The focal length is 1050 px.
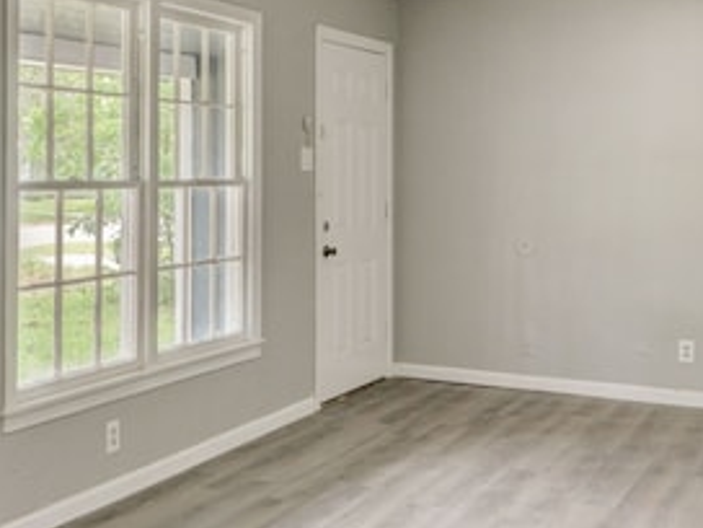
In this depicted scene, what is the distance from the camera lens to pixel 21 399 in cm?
373

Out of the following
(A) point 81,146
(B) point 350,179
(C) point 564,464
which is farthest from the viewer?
(B) point 350,179

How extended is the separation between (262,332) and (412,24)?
2.52m

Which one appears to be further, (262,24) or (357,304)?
(357,304)

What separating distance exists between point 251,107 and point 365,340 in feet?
6.53

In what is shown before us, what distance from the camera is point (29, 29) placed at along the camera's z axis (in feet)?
12.3

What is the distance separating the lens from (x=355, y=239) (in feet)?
20.9

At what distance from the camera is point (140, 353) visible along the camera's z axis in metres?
4.37

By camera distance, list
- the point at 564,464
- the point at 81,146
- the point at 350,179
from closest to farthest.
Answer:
the point at 81,146 < the point at 564,464 < the point at 350,179

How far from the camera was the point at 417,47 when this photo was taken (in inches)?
265

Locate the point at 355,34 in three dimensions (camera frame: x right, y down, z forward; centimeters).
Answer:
(2, -136, 615)

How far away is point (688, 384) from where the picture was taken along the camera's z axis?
619 cm

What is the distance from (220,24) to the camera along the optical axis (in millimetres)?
4935

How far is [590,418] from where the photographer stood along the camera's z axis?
232 inches

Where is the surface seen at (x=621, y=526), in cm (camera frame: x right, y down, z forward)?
(102, 99, 413)

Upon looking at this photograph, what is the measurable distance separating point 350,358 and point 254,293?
1330 millimetres

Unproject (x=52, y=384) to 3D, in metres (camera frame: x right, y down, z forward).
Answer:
(-1.11, 0.44, 3.90)

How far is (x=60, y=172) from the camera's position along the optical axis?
3.89 m

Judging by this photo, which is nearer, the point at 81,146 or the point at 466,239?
the point at 81,146

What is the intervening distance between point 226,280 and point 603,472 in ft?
6.39

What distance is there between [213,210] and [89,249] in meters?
0.98

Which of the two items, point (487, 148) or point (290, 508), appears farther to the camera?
point (487, 148)

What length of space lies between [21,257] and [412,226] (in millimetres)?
3496
